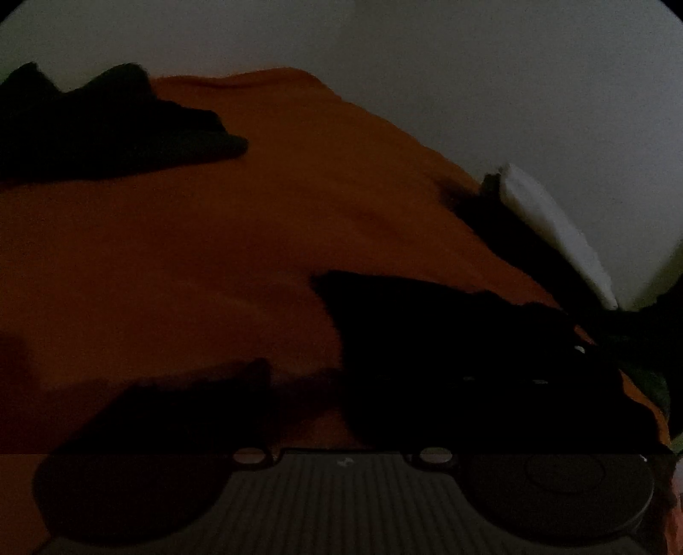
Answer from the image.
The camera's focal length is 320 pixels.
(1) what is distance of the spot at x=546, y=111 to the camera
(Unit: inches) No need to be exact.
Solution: Roughly 30 in.
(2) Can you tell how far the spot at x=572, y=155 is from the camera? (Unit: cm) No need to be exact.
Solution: Maybe 81 cm.
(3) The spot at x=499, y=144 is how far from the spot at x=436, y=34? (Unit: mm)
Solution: Straight line: 440 mm.
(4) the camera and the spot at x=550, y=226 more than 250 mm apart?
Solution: yes
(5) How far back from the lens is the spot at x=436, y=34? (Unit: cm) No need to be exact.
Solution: The spot at x=436, y=34 sits about 76 cm away.
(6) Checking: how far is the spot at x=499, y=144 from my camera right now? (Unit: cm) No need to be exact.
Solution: I'd estimate 88 cm.
